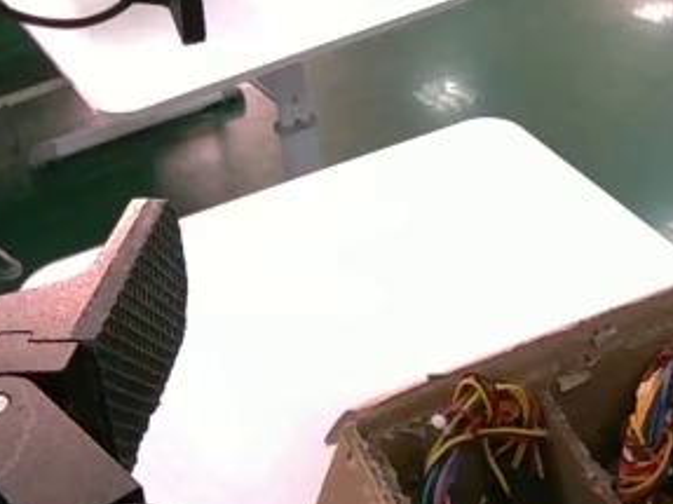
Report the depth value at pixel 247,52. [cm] The camera is 144.1 cm from pixel 247,52.
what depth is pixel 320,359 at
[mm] Looks like 965 mm.
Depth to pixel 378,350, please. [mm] That's 965 mm.
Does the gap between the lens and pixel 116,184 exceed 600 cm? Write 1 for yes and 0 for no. 0
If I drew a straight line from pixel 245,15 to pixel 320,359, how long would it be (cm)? Looks like 76.1 cm.
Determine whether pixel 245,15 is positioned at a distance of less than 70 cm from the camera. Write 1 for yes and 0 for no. 0
